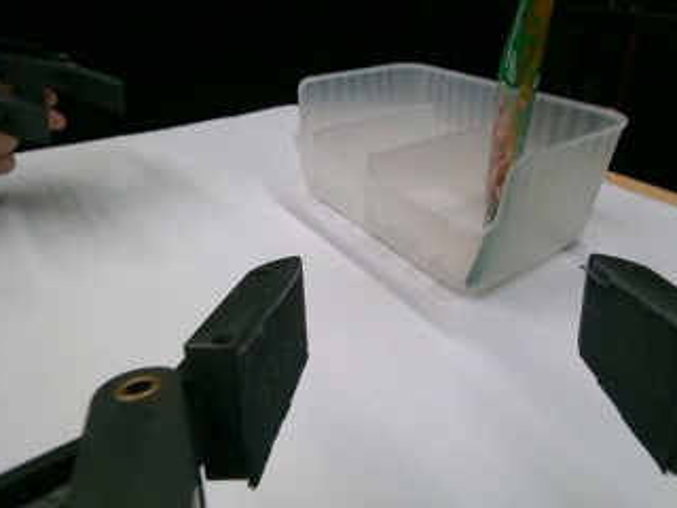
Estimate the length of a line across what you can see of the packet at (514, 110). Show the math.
Actual size ≈ 1.8 cm
Edges: (497, 107), (530, 114)
Apparent size = √((530 − 497)² + (114 − 107)²) = 34 px
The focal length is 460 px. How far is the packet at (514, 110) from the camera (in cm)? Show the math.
Depth = focal length × actual size / apparent size = 460 × 1.8 / 34 = 24.4 cm
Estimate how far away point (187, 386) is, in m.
0.066
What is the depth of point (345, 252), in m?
0.331
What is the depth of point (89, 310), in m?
0.272
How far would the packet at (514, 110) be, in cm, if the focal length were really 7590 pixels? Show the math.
Depth = focal length × actual size / apparent size = 7590 × 1.8 / 34 = 401.8 cm
